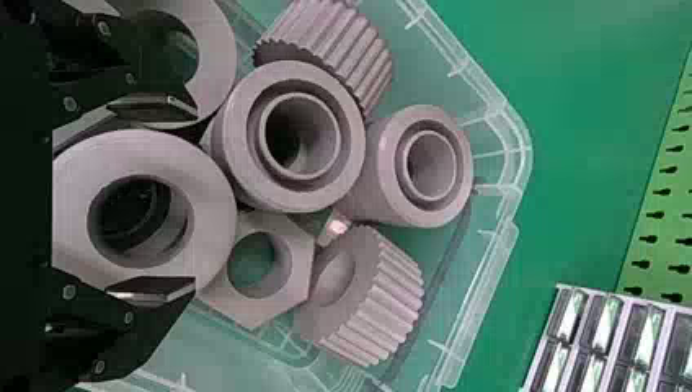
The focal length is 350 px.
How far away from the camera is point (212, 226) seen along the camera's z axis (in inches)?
7.91

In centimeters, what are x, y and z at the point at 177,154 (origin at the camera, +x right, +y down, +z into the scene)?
(-9.3, -2.4, 19.1)

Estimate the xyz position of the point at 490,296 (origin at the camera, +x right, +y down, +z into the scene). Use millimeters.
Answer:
(108, 74, 266)

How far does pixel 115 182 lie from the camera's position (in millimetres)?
181

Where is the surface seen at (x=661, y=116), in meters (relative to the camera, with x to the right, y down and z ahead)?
(0.627, -0.165, 0.696)

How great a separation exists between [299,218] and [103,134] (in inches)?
7.27

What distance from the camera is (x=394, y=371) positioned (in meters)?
0.257

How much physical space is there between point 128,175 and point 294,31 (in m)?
0.136

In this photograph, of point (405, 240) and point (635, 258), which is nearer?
point (405, 240)

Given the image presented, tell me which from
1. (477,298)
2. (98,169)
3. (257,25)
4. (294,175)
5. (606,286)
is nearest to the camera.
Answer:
(98,169)

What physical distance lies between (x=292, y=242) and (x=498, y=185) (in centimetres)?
17.4

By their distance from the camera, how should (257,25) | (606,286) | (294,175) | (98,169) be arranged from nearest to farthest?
(98,169), (294,175), (257,25), (606,286)

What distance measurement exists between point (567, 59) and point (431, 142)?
432 mm

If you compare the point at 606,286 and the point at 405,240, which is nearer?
the point at 405,240

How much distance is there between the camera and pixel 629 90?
0.644m

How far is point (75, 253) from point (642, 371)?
537mm

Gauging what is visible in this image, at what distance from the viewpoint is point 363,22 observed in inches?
9.76

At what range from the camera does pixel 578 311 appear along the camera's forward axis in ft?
1.552

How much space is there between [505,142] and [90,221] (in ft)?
0.944

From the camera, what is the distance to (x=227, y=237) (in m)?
0.205

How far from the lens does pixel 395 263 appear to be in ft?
0.885

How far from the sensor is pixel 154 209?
22.3 centimetres

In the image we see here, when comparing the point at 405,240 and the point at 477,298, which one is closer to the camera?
the point at 477,298
